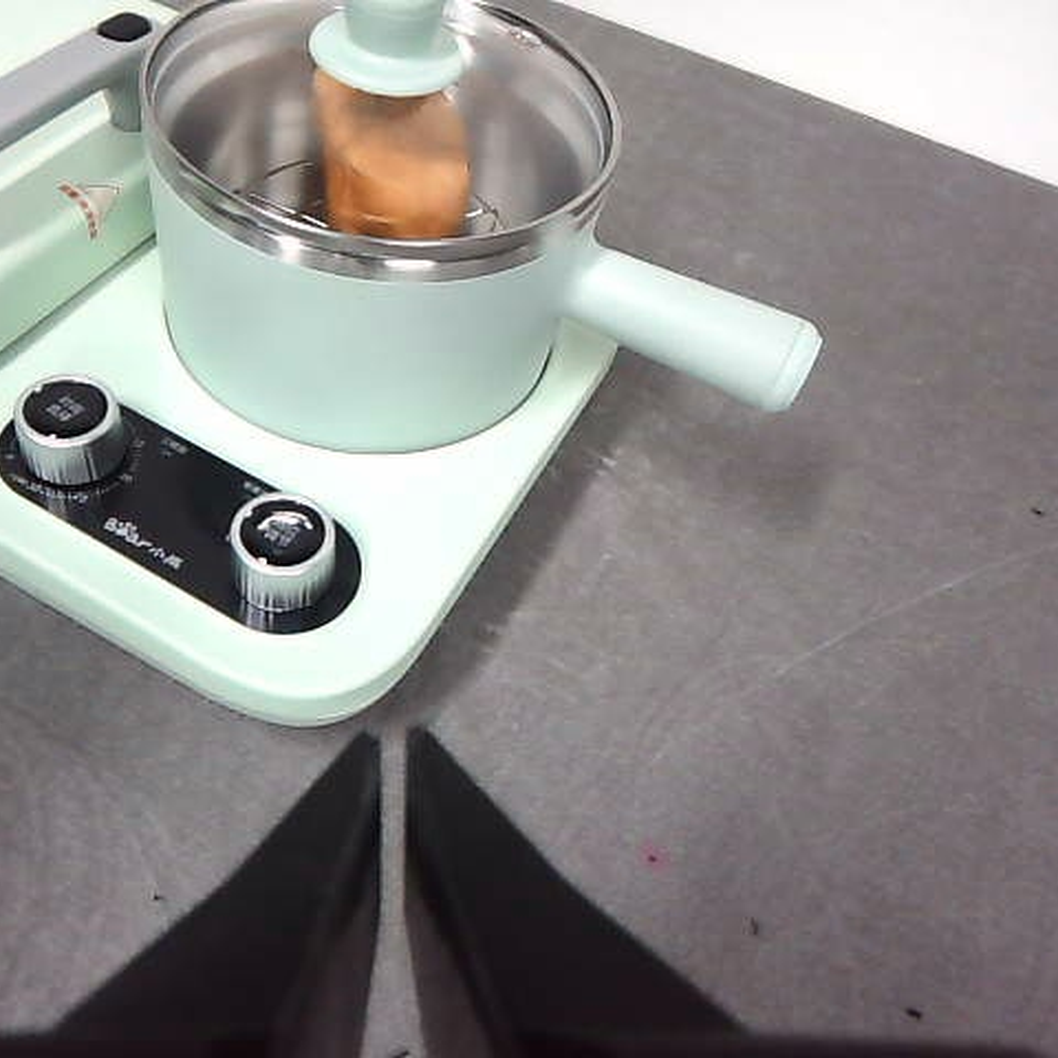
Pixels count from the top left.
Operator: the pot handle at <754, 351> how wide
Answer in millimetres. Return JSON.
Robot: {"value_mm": 28}
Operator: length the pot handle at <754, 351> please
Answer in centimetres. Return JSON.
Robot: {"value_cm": 8.0}
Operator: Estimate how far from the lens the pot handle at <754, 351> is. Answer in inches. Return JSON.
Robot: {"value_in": 12.5}
